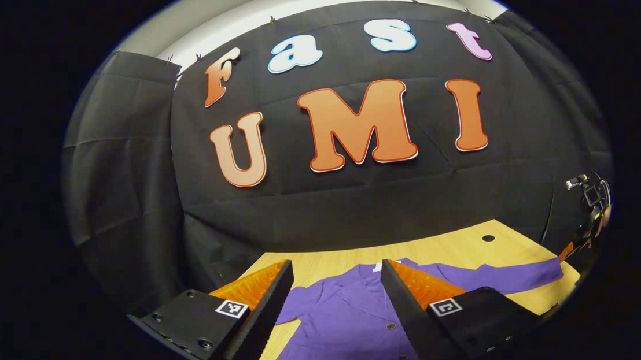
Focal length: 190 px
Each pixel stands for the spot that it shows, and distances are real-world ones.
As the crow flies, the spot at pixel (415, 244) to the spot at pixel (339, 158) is 51.1 cm.
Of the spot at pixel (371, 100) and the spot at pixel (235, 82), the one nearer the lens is the spot at pixel (371, 100).
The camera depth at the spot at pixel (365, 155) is 60.6 cm.
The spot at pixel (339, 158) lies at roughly 62.6 cm from the camera.
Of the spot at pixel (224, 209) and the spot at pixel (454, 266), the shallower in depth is the spot at pixel (454, 266).
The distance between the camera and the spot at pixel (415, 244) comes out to 65.9 cm.
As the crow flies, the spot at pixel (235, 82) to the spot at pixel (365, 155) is 69.8 cm.
